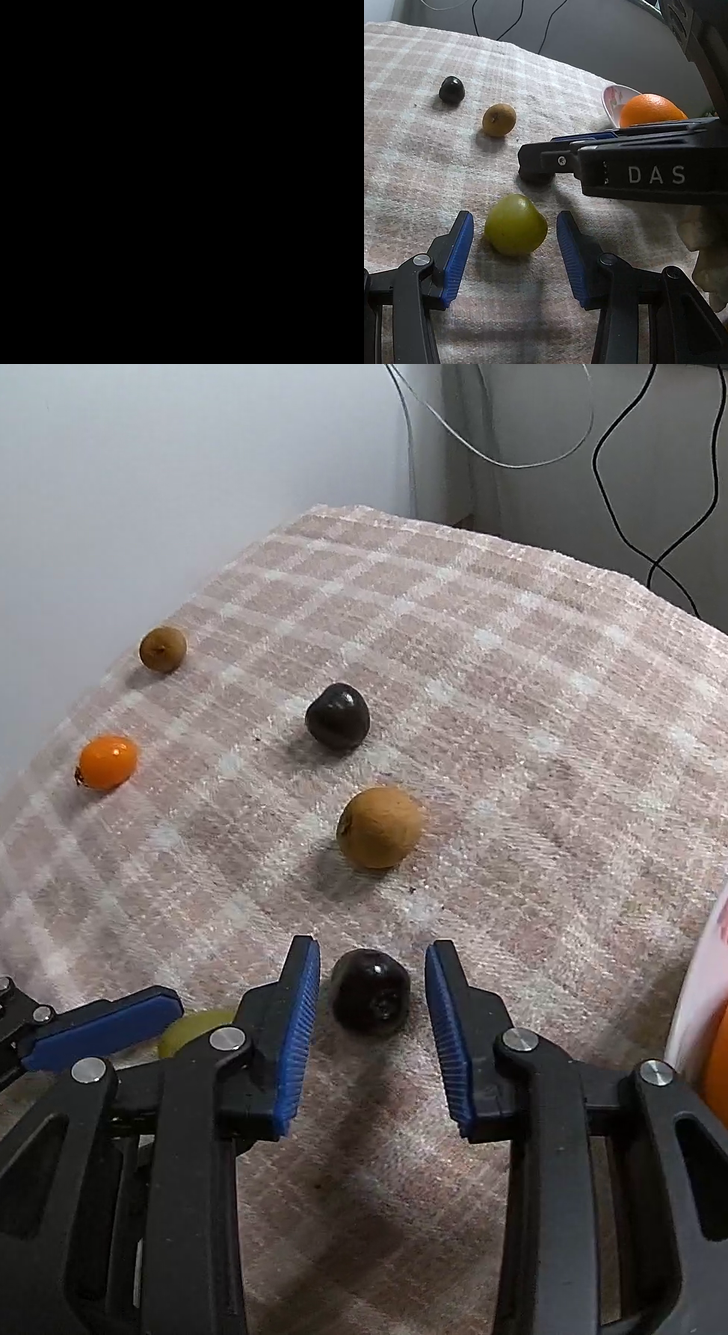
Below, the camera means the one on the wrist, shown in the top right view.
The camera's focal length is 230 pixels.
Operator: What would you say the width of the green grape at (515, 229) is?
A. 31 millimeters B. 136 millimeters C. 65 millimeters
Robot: A. 31 millimeters
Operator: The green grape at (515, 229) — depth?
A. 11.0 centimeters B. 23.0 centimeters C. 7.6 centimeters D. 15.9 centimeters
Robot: A. 11.0 centimeters
